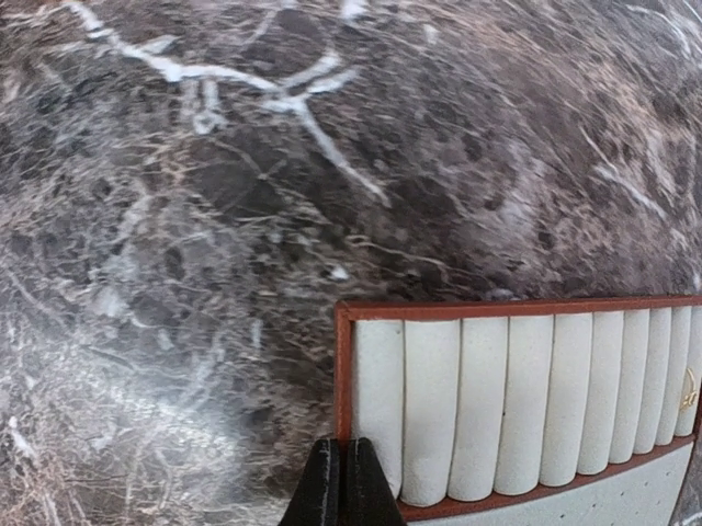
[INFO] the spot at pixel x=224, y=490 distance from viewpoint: 11 centimeters.
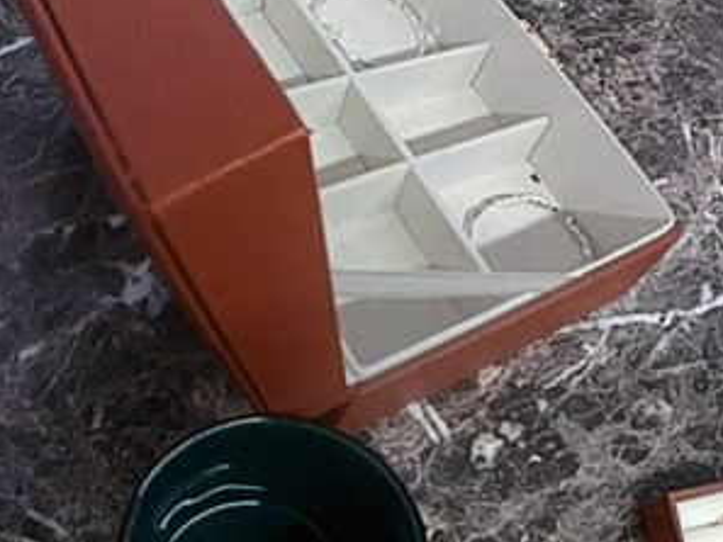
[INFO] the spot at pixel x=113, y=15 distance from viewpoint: 13 centimeters.
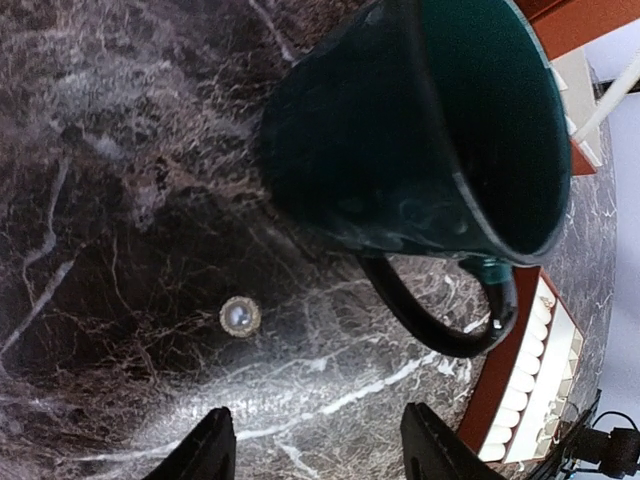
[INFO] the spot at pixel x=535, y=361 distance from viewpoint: 22 centimeters.
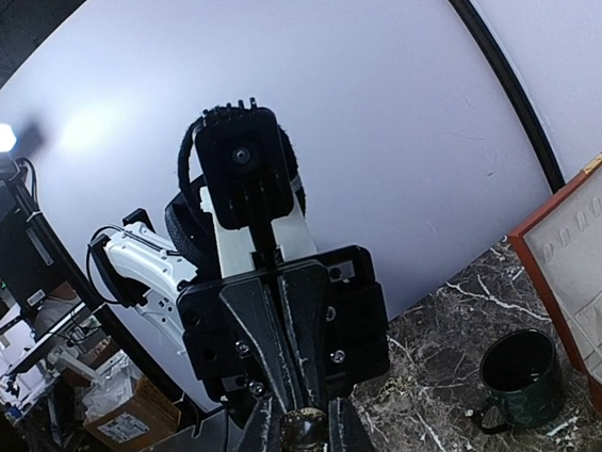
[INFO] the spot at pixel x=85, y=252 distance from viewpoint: 69 centimeters.
